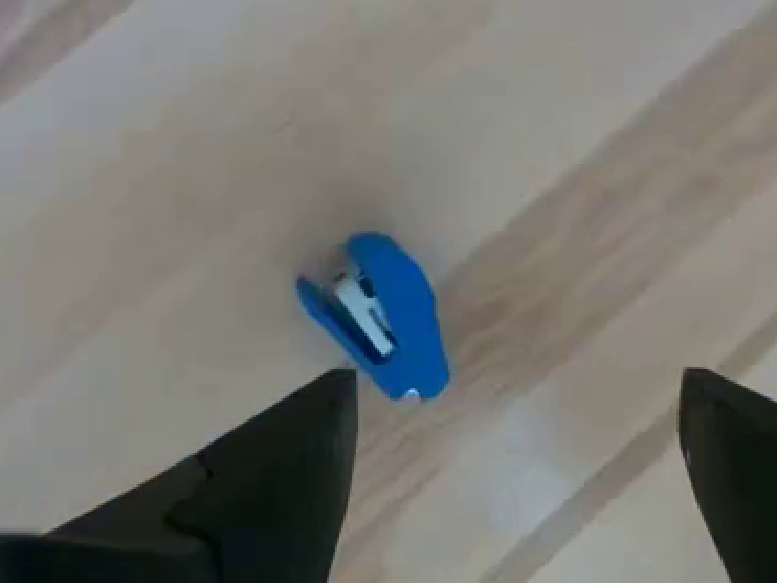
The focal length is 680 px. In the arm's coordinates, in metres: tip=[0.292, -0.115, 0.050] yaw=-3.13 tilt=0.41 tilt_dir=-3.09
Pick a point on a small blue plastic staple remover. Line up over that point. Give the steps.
Small blue plastic staple remover: at (378, 317)
Where the gripper would land: (427, 305)
Offset right in the picture ≈ -0.010 m
Offset up in the picture ≈ -0.002 m
Picture right, in the arm's axes = (cos(yaw), sin(yaw)) = (cos(-3.13), sin(-3.13)) = (-1.000, -0.012)
Picture up, in the arm's axes = (-sin(yaw), cos(yaw)) = (0.012, -1.000)
Move = offset right · picture right + offset up · picture up = -0.010 · (-1.000, -0.012) + (-0.002) · (0.012, -1.000) = (0.010, 0.002) m
Target = tip + move = (0.292, -0.115) + (0.010, 0.002) = (0.302, -0.113) m
Length of the move = √(0.010² + 0.002²) = 0.010 m
Already lined up (within 0.02 m)? 0.010 < 0.02, so yes
